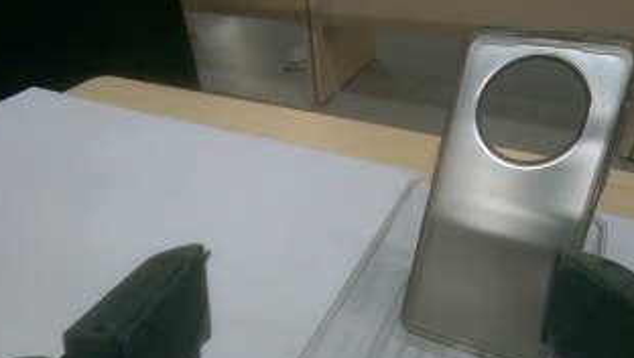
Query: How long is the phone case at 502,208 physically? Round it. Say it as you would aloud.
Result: seventeen centimetres
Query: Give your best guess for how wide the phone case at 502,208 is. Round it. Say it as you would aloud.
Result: eight centimetres
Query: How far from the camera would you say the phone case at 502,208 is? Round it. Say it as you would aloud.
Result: twenty-three centimetres
